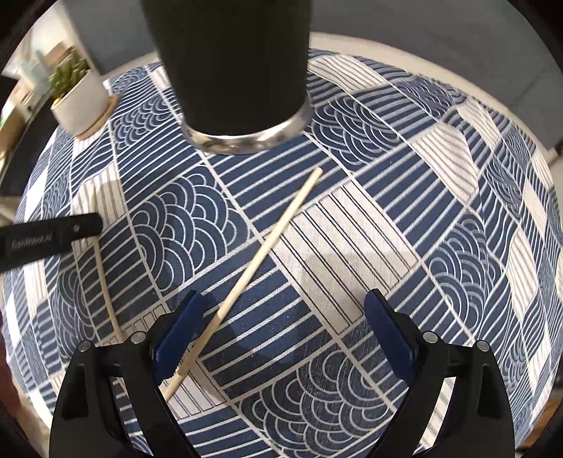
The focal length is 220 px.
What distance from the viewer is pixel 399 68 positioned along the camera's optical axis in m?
0.203

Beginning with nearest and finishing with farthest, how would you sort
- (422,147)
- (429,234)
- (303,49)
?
(303,49) → (429,234) → (422,147)

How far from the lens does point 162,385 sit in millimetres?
99

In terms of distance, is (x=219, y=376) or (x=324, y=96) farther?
(x=324, y=96)

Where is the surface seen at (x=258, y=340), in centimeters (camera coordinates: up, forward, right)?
(-5.9, 11.0, -1.3)

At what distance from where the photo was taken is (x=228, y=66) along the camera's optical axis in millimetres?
90

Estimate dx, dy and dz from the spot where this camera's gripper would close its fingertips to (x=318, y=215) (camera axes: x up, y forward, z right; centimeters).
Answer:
(4.8, 0.4, 2.2)

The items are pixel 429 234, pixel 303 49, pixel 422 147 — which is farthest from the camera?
pixel 422 147

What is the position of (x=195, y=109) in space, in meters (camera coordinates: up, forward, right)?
(0.086, 0.123, -0.059)

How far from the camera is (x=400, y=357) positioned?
65 mm

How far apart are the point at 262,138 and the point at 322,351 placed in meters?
0.145

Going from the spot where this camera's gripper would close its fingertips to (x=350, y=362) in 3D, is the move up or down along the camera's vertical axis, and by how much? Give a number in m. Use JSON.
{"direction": "down", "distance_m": 0.037}

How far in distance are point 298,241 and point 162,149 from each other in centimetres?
14.0

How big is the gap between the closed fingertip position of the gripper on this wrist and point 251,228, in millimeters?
45

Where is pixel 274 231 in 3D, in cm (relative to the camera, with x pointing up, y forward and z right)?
(0.2, 13.0, -0.4)

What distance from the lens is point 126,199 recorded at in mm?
142

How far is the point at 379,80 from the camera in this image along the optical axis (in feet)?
0.609

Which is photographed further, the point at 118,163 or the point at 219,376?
the point at 118,163

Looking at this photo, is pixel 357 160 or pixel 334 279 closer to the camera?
pixel 334 279

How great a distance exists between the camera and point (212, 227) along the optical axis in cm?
13.2

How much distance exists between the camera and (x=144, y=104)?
184 millimetres

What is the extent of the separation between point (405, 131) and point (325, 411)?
22.6 centimetres

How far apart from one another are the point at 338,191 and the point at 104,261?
182 millimetres

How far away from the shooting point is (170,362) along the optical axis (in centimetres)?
6.8

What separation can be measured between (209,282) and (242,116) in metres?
0.108

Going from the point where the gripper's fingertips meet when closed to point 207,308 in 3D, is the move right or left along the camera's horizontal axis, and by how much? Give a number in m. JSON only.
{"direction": "left", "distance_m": 0.044}

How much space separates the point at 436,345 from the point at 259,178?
0.138 metres
